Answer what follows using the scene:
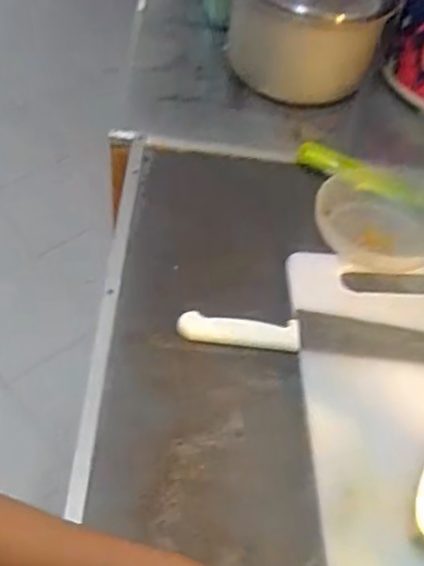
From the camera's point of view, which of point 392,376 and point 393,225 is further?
point 393,225

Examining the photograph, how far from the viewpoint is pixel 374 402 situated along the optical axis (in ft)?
1.816

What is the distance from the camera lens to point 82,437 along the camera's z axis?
1.720ft

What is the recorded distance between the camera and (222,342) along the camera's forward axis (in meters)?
0.595

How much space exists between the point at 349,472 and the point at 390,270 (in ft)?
0.824

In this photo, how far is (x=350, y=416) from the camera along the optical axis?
547 mm

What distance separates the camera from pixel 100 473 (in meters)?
0.507

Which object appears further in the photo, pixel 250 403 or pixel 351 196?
pixel 351 196

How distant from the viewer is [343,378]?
0.574 meters

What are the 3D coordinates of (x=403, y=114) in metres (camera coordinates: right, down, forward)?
(0.284, -0.245, 0.896)

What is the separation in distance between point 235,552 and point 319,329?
24.5cm

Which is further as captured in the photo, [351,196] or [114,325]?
[351,196]

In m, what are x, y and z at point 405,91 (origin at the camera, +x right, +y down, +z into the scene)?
(0.281, -0.273, 0.880)

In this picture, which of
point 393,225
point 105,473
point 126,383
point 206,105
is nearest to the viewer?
point 105,473

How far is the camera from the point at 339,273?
0.664 metres

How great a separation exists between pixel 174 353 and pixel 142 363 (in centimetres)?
3.4

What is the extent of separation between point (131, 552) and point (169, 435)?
19.7 cm

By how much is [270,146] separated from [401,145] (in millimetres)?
226

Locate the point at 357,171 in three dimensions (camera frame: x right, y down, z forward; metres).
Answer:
(0.181, -0.135, 0.738)

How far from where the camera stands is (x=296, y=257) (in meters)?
0.678

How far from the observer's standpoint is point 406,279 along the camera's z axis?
2.166ft

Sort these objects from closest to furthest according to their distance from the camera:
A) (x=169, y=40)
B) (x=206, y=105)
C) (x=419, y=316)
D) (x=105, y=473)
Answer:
(x=105, y=473)
(x=419, y=316)
(x=206, y=105)
(x=169, y=40)

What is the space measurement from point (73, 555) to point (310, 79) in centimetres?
72.2
